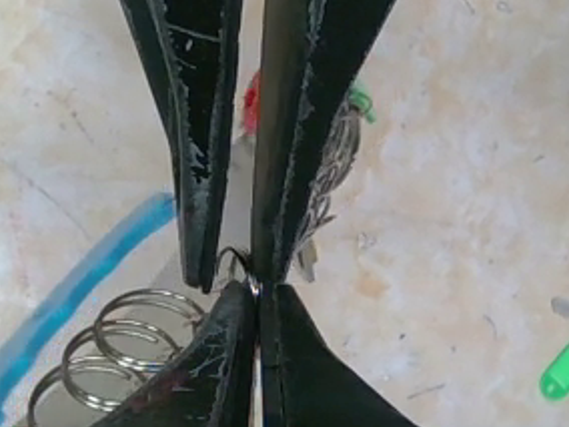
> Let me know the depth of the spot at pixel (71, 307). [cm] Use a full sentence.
From the lens, the spot at pixel (71, 307) is about 40.2cm away.
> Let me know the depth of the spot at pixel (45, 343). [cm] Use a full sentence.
From the lens, the spot at pixel (45, 343) is about 40.1cm away.
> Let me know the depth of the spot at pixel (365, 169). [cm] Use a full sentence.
From the lens, the spot at pixel (365, 169) is about 43.5cm away.
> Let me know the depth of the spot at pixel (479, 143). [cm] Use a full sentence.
From the lens, the spot at pixel (479, 143) is about 45.2cm away.
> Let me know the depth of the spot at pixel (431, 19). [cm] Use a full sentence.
From the lens, the spot at pixel (431, 19) is about 43.1cm away.
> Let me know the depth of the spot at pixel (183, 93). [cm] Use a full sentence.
From the lens, the spot at pixel (183, 93) is about 12.4cm away.
